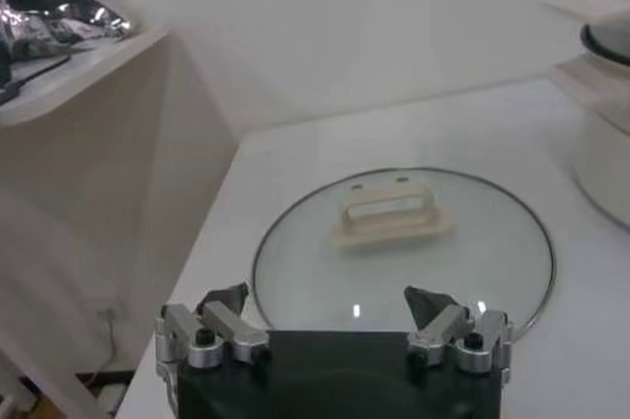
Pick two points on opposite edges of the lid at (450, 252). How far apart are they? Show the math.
Actual size ≈ 28.1 cm
Edge pixels: (261, 244), (553, 257)
Size in pixels = sqrt((553 - 261)^2 + (257 - 244)^2) = 292 px
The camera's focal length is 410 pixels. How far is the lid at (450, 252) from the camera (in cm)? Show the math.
Distance from the camera = focal length * actual size / size in pixels = 410 * 28.1 / 292 = 39.5 cm
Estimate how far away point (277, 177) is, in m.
0.57
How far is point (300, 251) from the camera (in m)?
0.43
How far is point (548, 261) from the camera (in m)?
0.34
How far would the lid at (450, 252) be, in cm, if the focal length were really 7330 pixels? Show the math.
Distance from the camera = focal length * actual size / size in pixels = 7330 * 28.1 / 292 = 705.4 cm
